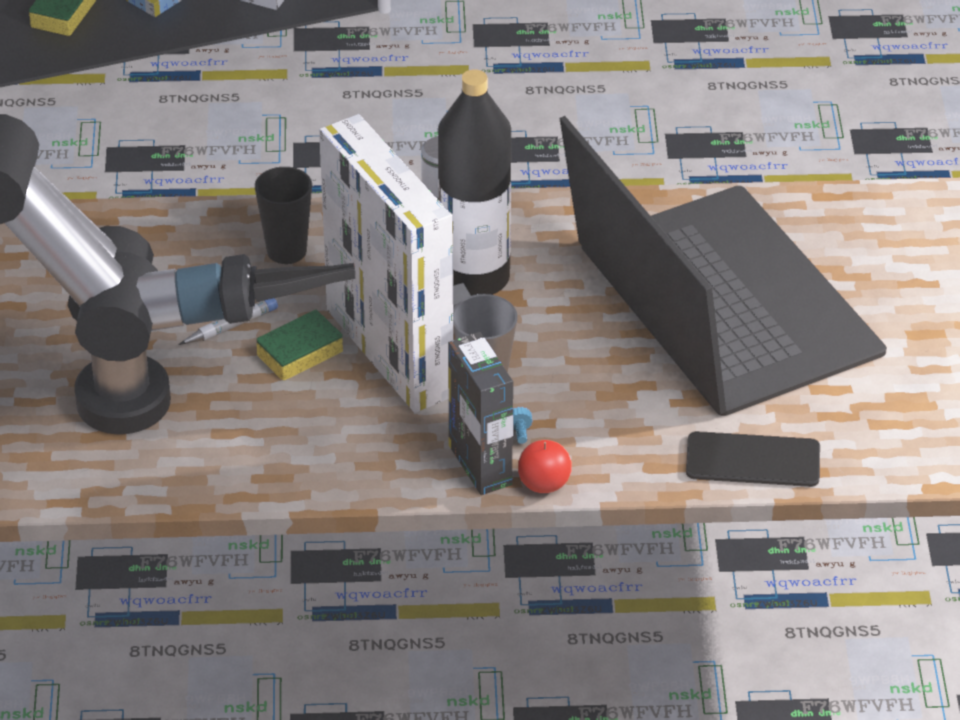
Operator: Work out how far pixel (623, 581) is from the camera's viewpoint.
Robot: Approx. 4.55 m.
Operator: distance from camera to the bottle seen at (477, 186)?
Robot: Approx. 3.88 m.
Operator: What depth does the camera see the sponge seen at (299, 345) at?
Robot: Approx. 3.90 m.
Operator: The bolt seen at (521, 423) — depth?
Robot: Approx. 3.82 m.
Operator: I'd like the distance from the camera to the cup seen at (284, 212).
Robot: Approx. 3.98 m.
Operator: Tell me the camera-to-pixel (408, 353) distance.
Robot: Approx. 3.80 m.
